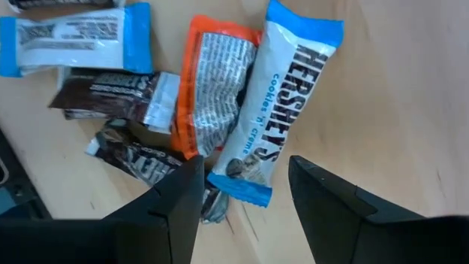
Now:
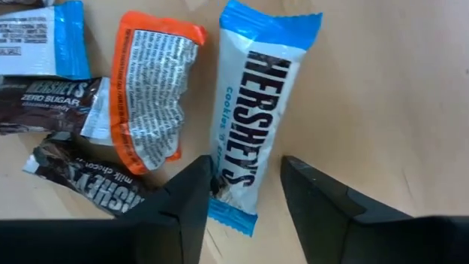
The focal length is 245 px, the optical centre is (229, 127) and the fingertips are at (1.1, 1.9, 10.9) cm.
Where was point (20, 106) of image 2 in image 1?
[90, 95]
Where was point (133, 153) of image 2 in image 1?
[192, 141]
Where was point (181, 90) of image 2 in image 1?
[241, 88]
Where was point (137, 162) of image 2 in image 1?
[193, 149]
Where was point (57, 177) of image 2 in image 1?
[114, 159]
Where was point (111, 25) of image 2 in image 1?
[171, 24]
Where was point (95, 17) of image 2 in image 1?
[159, 18]
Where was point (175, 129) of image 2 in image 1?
[230, 122]
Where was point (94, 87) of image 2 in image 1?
[155, 81]
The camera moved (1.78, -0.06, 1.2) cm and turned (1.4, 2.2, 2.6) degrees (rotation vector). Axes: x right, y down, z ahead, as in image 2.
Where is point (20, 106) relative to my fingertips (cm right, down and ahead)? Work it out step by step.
In image 1: (90, 95)
Lens distortion: small
Corrected for the turn = (90, 95) rotated by (-1.4, -2.2, -2.6) degrees = (76, 107)
Shift in x = 76 − 20 = 56 px
Pixels from centre = 76 − 229 = -153 px
Depth = (focal length × move right − pixels from centre × move ahead) ÷ shift = (245 × 1.78 − (-153) × 1.2) ÷ 56 = (436.1 − (-183.6)) ÷ 56 = 619.7 ÷ 56 = 11.1 cm
Right of the camera = (x − centre x) × depth ÷ focal length = (20 − 229) × 11.1 ÷ 245 = -9.5 cm
Down from the camera = (y − centre y) × depth ÷ focal length = (106 − 127) × 11.1 ÷ 245 = -1.0 cm
From the fingertips = (right, down, depth) − fingertips = (-9.5, -1.0, 11.1) − (1.1, 1.9, 10.9) = (-10.6, -2.9, 0.2) cm
Is that point where the fingertips would close? no
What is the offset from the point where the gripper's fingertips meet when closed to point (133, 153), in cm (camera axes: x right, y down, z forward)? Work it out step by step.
In image 1: (192, 141)
Lens distortion: small
Corrected for the turn = (192, 141) rotated by (-1.4, -2.2, -2.6) degrees = (183, 149)
Shift in x = 183 − 133 = 50 px
Pixels from centre = 183 − 229 = -46 px
Depth = (focal length × move right − pixels from centre × move ahead) ÷ shift = (245 × 1.78 − (-46) × 1.2) ÷ 50 = (436.1 − (-55.2)) ÷ 50 = 491.3 ÷ 50 = 9.8 cm
Right of the camera = (x − centre x) × depth ÷ focal length = (133 − 229) × 9.8 ÷ 245 = -3.8 cm
Down from the camera = (y − centre y) × depth ÷ focal length = (153 − 127) × 9.8 ÷ 245 = 1.0 cm
From the fingertips = (right, down, depth) − fingertips = (-3.8, 1.0, 9.8) − (1.1, 1.9, 10.9) = (-4.9, -0.9, -1.1) cm
Is that point where the fingertips would close? maybe
